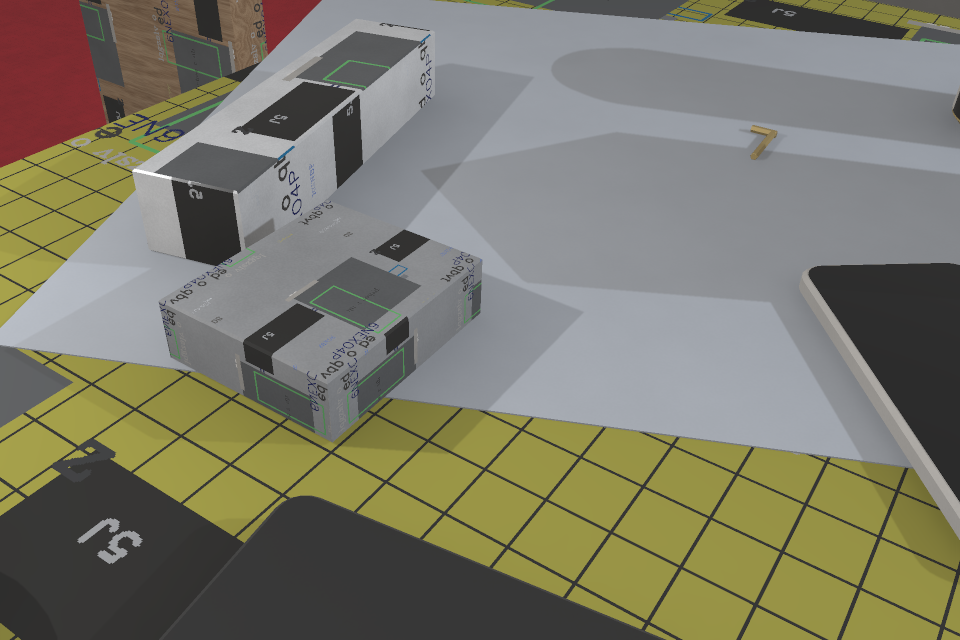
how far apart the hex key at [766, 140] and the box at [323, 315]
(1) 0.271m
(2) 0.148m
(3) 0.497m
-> 1
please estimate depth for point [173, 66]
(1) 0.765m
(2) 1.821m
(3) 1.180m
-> 2
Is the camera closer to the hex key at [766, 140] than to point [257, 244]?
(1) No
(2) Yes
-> 1
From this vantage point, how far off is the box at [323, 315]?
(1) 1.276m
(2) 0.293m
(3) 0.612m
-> 2
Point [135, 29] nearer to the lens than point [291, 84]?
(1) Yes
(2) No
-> 2
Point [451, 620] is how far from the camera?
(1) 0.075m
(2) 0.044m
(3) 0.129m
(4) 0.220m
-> 4
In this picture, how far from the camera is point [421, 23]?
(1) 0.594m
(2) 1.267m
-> 1
